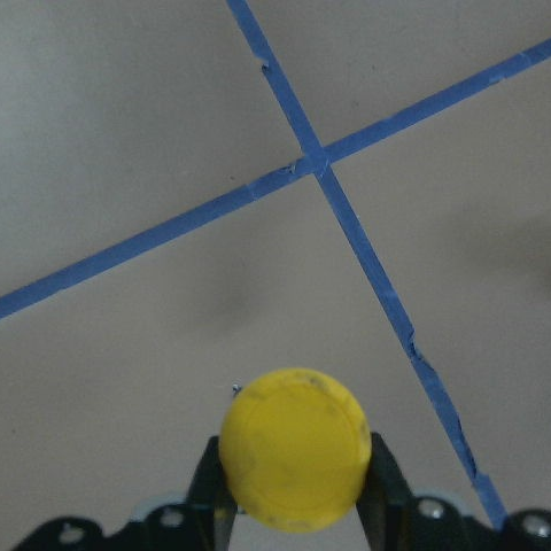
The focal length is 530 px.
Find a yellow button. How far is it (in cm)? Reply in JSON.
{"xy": [294, 436], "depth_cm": 13.4}
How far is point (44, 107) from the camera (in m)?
0.272
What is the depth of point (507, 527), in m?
0.108
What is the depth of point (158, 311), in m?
0.267
